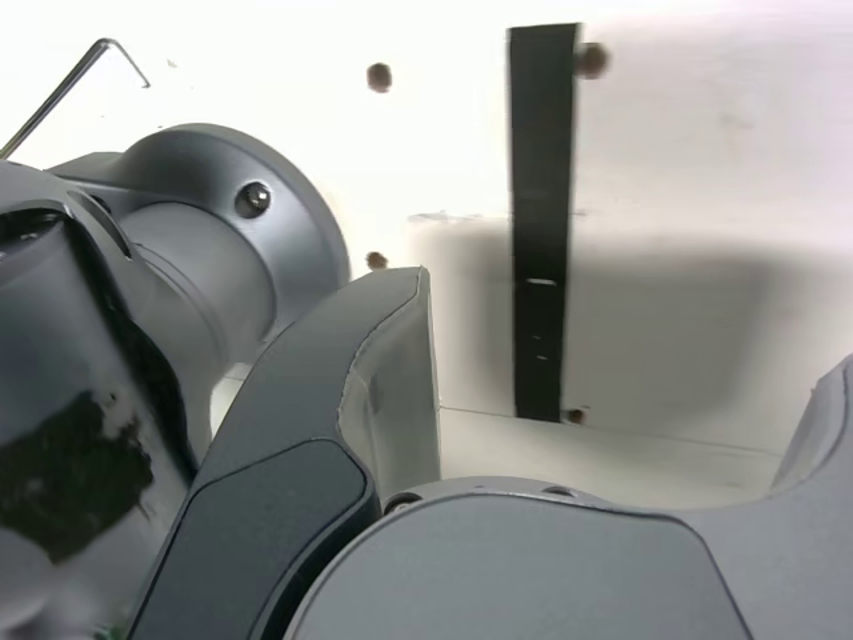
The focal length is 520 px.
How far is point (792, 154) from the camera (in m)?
0.143
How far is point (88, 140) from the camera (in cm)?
20.9
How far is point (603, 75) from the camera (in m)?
0.146
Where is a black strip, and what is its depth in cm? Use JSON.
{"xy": [540, 50], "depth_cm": 14.7}
